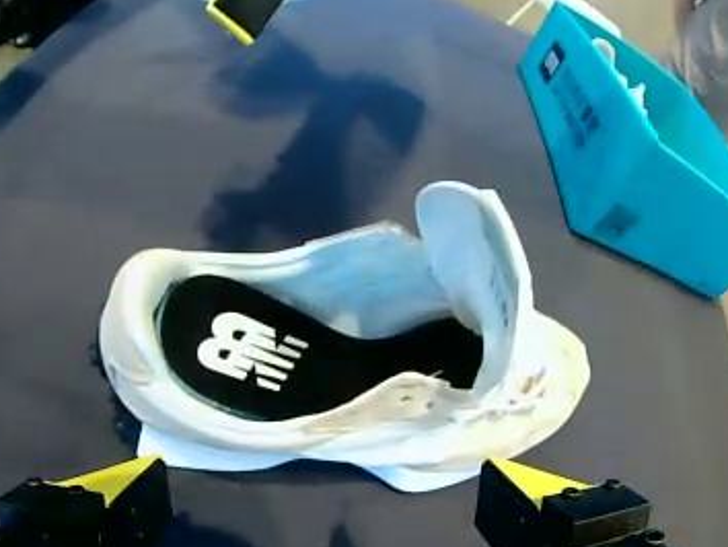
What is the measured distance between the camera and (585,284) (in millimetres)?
382

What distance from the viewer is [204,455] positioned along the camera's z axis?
202 mm

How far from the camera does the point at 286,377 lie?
19.4 cm

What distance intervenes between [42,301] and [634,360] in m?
0.492

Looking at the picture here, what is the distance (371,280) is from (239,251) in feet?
0.393

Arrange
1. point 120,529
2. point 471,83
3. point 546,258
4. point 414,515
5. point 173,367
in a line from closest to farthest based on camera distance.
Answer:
point 120,529
point 173,367
point 414,515
point 546,258
point 471,83

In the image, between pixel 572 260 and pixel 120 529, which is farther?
pixel 572 260

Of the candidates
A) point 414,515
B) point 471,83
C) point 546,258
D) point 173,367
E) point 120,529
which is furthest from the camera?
point 471,83

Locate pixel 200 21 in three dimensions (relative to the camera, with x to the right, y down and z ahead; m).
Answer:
(-0.197, -0.324, 0.453)

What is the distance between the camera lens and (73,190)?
0.277m

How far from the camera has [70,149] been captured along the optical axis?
0.974 ft

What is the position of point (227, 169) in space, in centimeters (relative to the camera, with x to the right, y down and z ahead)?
(-10.8, -8.5, 32.8)

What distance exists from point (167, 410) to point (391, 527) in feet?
0.503

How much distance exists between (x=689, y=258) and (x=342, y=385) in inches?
17.98

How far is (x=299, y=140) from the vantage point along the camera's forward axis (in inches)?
14.51

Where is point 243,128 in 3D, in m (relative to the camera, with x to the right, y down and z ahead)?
(-0.104, -0.130, 0.359)

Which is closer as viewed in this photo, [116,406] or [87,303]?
[116,406]

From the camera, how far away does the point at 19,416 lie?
0.185 m

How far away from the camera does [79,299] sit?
9.32 inches

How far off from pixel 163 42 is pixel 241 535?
0.494 metres

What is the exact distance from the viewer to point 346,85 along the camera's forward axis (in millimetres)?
440

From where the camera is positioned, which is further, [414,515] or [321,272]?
[414,515]

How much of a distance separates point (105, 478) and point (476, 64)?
648 mm
